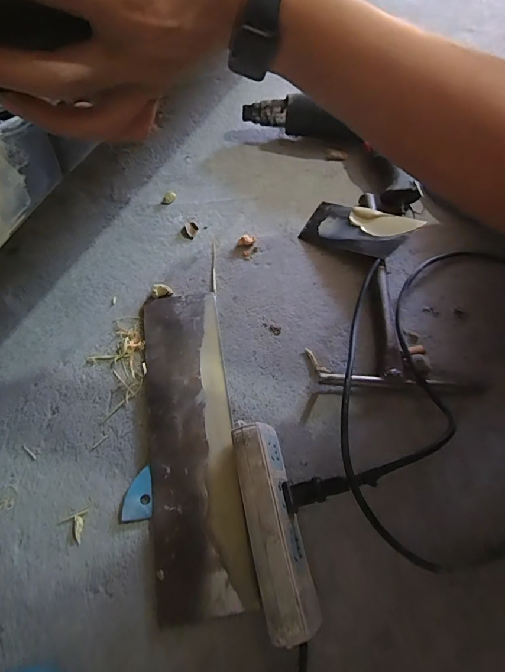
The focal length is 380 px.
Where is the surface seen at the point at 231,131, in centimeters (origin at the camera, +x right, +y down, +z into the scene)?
(-3.4, -33.1, 61.5)

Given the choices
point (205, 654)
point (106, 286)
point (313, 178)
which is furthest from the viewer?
point (313, 178)

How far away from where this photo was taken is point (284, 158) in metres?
0.59

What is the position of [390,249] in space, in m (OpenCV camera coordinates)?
(0.170, -0.107, 0.468)

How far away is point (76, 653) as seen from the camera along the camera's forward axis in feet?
1.08

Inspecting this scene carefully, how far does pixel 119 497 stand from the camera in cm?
38.0

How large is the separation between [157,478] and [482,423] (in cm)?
34.3

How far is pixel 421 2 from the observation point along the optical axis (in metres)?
0.79

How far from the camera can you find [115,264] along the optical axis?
1.655 ft

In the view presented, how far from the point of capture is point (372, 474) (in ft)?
1.08

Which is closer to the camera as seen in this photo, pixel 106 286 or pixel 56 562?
pixel 56 562

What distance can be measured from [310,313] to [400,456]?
201 mm

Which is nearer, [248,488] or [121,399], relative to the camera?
[248,488]

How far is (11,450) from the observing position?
15.79 inches

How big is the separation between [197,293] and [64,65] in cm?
31.8

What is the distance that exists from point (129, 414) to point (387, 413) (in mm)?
281

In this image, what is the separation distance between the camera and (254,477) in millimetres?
335

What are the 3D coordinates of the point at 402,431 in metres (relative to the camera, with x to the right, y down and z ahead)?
(0.148, 0.095, 0.375)

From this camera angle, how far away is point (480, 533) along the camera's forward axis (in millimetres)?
335

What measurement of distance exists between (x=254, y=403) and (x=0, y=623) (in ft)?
0.99

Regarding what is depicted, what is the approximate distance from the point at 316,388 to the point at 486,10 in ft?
2.95

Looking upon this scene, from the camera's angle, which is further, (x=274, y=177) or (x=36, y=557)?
(x=274, y=177)

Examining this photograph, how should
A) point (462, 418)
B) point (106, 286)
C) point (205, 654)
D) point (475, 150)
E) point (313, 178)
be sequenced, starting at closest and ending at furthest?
point (475, 150)
point (205, 654)
point (462, 418)
point (106, 286)
point (313, 178)
